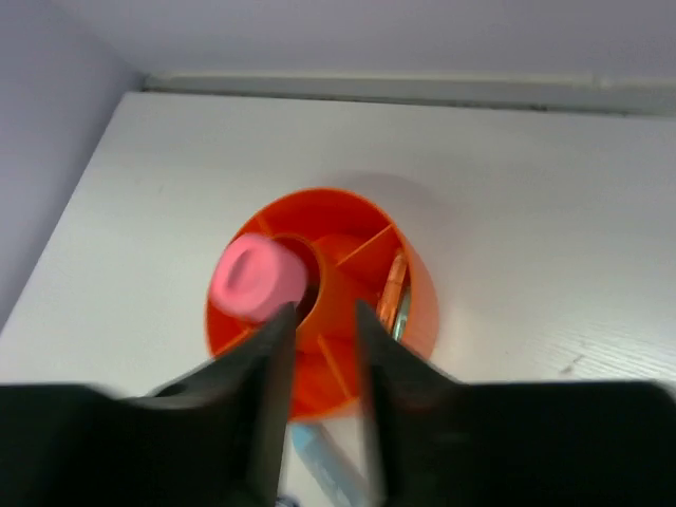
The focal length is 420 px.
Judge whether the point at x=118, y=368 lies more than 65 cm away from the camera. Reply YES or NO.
NO
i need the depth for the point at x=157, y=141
Around 51.3 cm
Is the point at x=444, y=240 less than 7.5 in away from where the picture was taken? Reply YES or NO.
NO
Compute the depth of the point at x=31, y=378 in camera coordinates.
Around 47.2 cm
